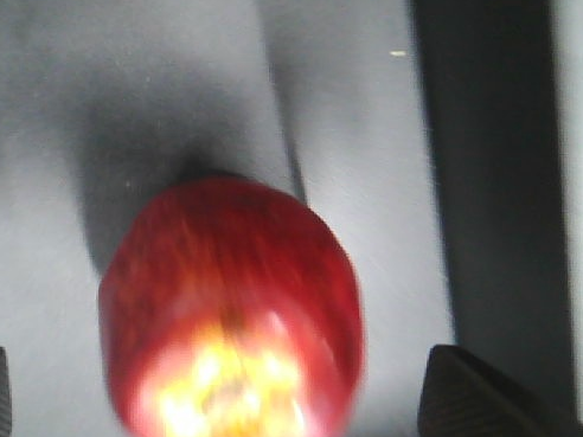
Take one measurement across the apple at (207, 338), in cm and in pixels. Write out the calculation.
Physical size ≈ 6.4 cm
Endpoints: (104, 353), (361, 316)
Size in the image = √((361 - 104)² + (353 - 316)²) = 260 px
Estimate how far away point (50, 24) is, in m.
0.175
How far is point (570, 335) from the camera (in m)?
0.153
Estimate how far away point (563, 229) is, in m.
0.146
